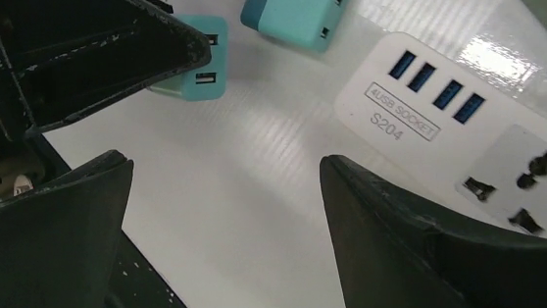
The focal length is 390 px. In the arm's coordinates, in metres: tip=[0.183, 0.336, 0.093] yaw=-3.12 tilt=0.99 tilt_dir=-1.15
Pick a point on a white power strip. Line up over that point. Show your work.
White power strip: at (475, 151)
Spot straight below the gripper: (299, 148)
Gap right in the image ~ 0.084 m
Gap up in the image ~ 0.005 m
Image right, in the arm's axes = (cos(yaw), sin(yaw)) = (cos(-3.12), sin(-3.12)) = (-1.000, -0.022)
Image up, in the arm's axes = (-sin(yaw), cos(yaw)) = (0.022, -1.000)
Move = gap right * image right + gap up * image up = 0.084 * (-1.000, -0.022) + 0.005 * (0.022, -1.000) = (-0.084, -0.007) m
New position = tip + move = (0.183, 0.336) + (-0.084, -0.007) = (0.099, 0.329) m
Length of the move = sqrt((-0.084)**2 + (-0.007)**2) = 0.084 m
Lined up already (within 0.02 m)? 0.084 >= 0.02, so no
